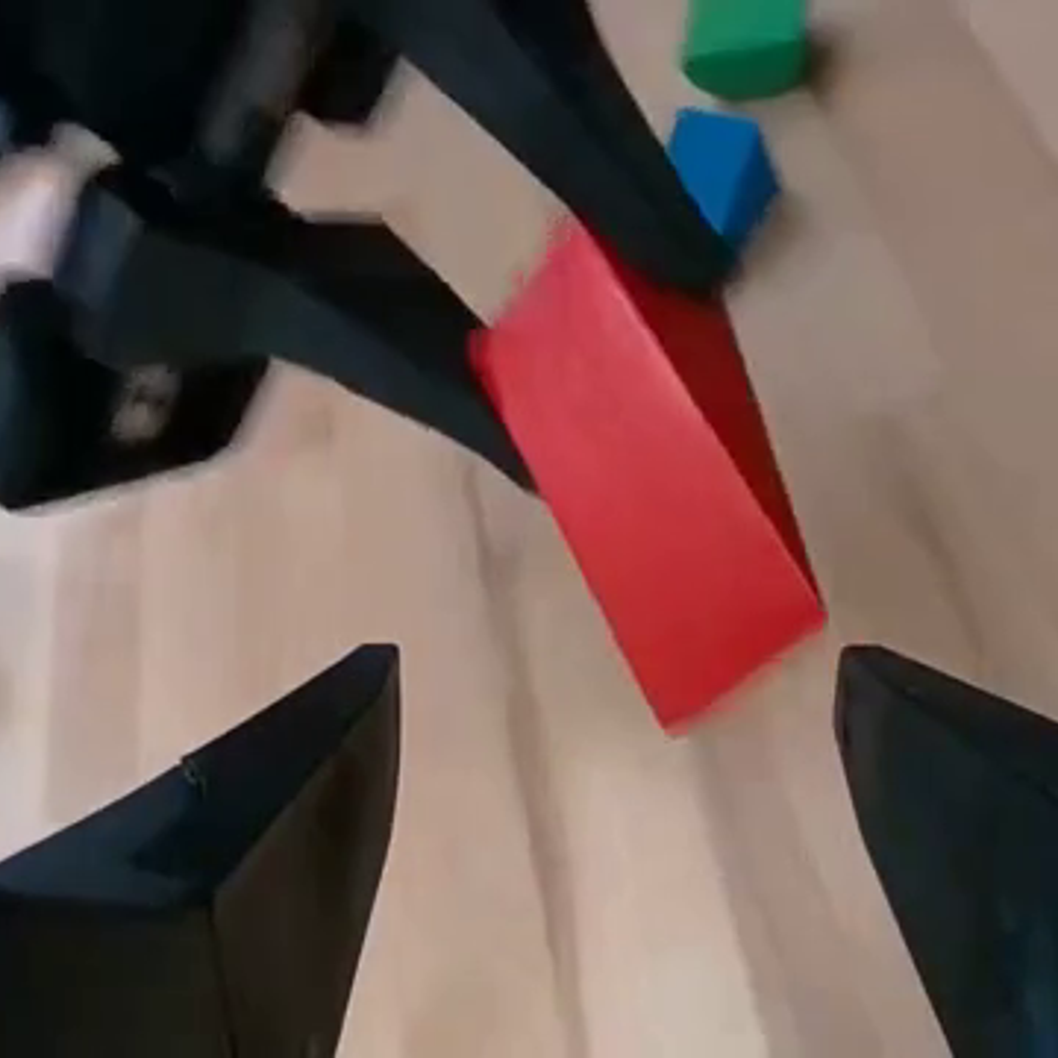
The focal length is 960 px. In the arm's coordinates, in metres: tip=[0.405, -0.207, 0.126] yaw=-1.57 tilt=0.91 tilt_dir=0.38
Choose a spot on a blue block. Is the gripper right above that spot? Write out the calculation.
Blue block: pixel (715, 145)
Going straight down, the gripper lands at: (656, 733)
Error right in the image ≈ 0.003 m
Error up in the image ≈ 0.192 m
Image right, in the arm's axes = (cos(yaw), sin(yaw)) = (cos(-1.57), sin(-1.57)) = (0.001, -1.000)
Image up, in the arm's axes = (-sin(yaw), cos(yaw)) = (1.000, 0.001)
Move = error right × image right + error up × image up = 0.003 × (0.001, -1.000) + 0.192 × (1.000, 0.001) = (0.192, -0.003) m
Goal = tip + move = (0.405, -0.207) + (0.192, -0.003) = (0.597, -0.210) m
Distance to move = √(0.192² + (-0.003)²) = 0.192 m
Lined up (within 0.02 m)? 0.192 ≥ 0.02, so no
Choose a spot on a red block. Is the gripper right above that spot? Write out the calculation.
Red block: pixel (612, 368)
Going straight down, the gripper lands at: (656, 733)
Error right in the image ≈ 0.004 m
Error up in the image ≈ 0.042 m
Image right, in the arm's axes = (cos(yaw), sin(yaw)) = (cos(-1.57), sin(-1.57)) = (0.001, -1.000)
Image up, in the arm's axes = (-sin(yaw), cos(yaw)) = (1.000, 0.001)
Move = error right × image right + error up × image up = 0.004 × (0.001, -1.000) + 0.042 × (1.000, 0.001) = (0.042, -0.004) m
Goal = tip + move = (0.405, -0.207) + (0.042, -0.004) = (0.447, -0.211) m
Distance to move = √(0.042² + (-0.004)²) = 0.042 m
Lined up (within 0.02 m)? 0.042 ≥ 0.02, so no
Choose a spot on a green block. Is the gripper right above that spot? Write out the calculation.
Green block: pixel (736, 74)
Going straight down, the gripper lands at: (656, 733)
Error right in the image ≈ 0.010 m
Error up in the image ≈ 0.231 m
Image right, in the arm's axes = (cos(yaw), sin(yaw)) = (cos(-1.57), sin(-1.57)) = (0.001, -1.000)
Image up, in the arm's axes = (-sin(yaw), cos(yaw)) = (1.000, 0.001)
Move = error right × image right + error up × image up = 0.010 × (0.001, -1.000) + 0.231 × (1.000, 0.001) = (0.231, -0.010) m
Goal = tip + move = (0.405, -0.207) + (0.231, -0.010) = (0.636, -0.217) m
Distance to move = √(0.231² + (-0.010)²) = 0.231 m
Lined up (within 0.02 m)? 0.231 ≥ 0.02, so no
